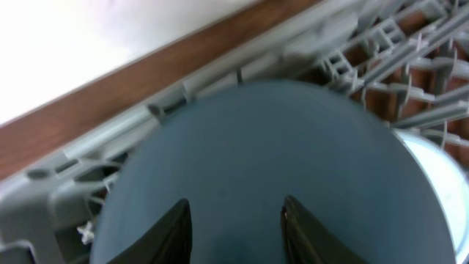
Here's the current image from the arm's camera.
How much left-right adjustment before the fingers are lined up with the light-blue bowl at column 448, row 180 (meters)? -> Right: 0.135 meters
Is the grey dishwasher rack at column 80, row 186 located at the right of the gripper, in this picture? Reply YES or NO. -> NO
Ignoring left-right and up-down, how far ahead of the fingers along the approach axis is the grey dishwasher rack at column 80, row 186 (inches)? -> 4.1 inches
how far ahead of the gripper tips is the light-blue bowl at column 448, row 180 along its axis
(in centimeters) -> 5.1 centimeters
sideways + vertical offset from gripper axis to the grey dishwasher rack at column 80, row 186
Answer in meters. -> Left: 0.140 meters; down: 0.065 meters
